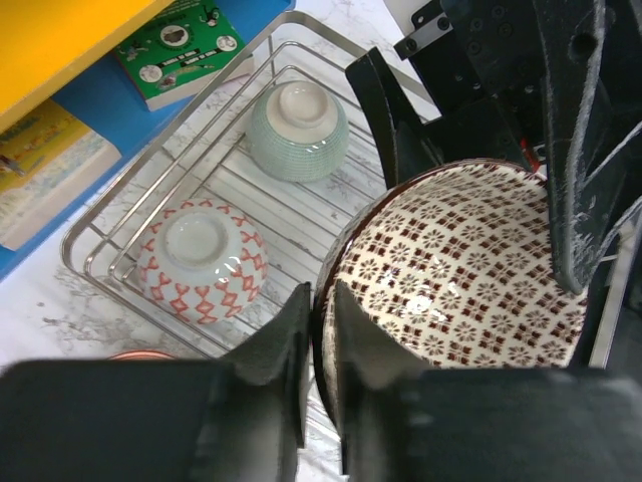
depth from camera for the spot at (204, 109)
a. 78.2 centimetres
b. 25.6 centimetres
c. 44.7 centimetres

c

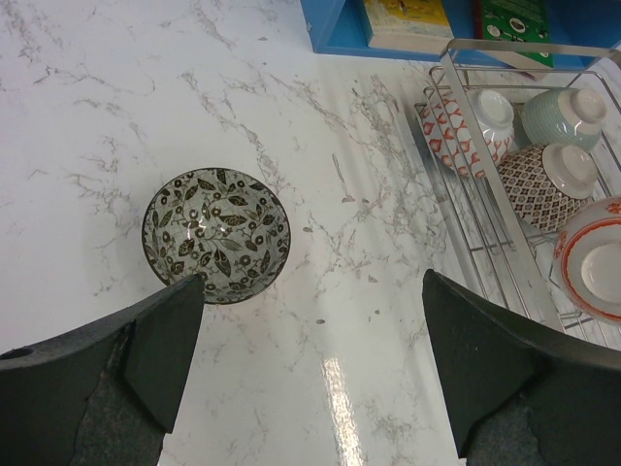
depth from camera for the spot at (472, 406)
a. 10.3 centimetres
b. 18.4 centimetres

a

